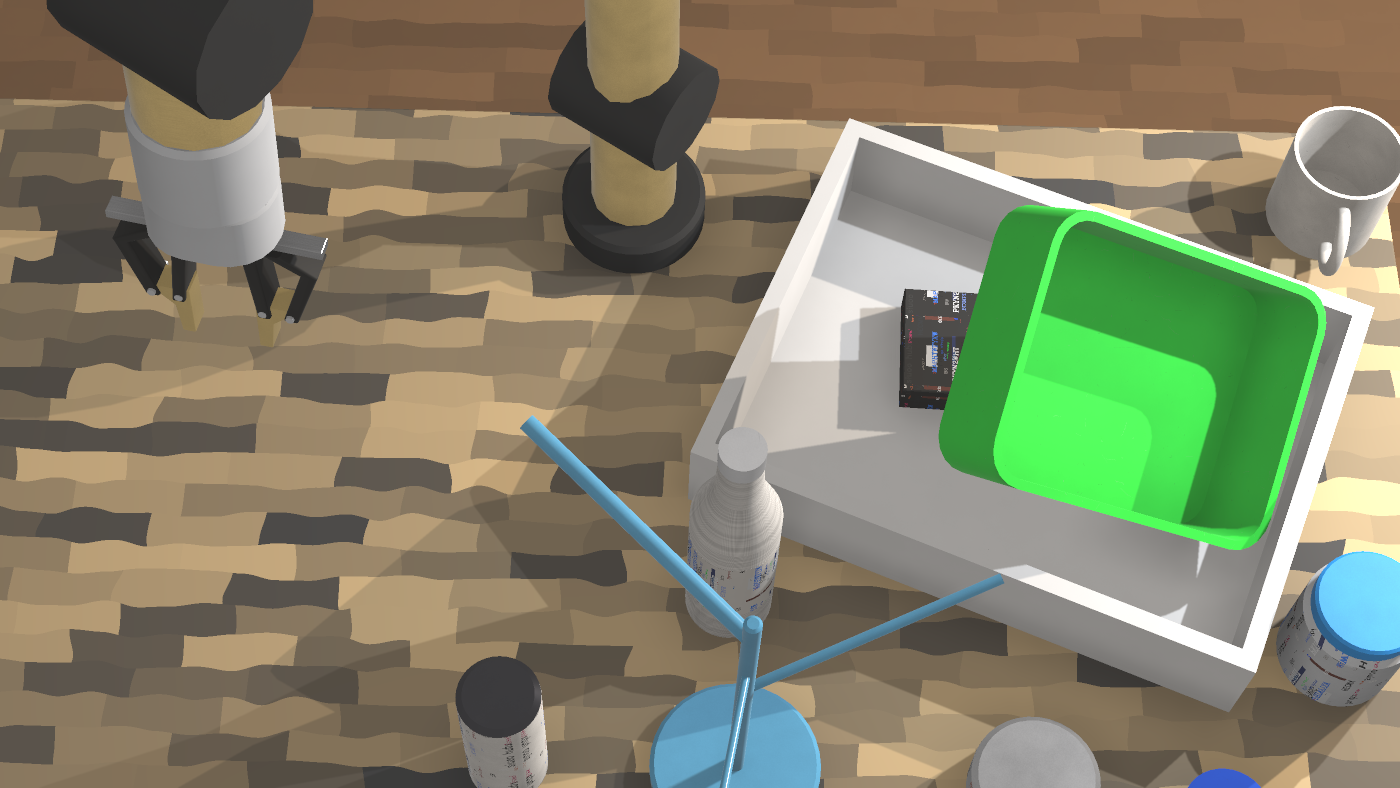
The z-distance from the camera to the bottle at (735, 531) is 1.41m.
In camera coordinates, the can at (502, 724) has a depth of 1.38m.
The distance from the camera to the mug at (1342, 166) is 1.73m.
Relative to the camera, the bin at (1132, 375) sits at a depth of 1.56m.
Judging by eye, pixel (317, 551) is 1.57m from the camera.
The estimated depth of pixel (1023, 185) from the camera is 1.64m.
From the can at (502, 724) to the bin at (1132, 375) it is 0.50m.
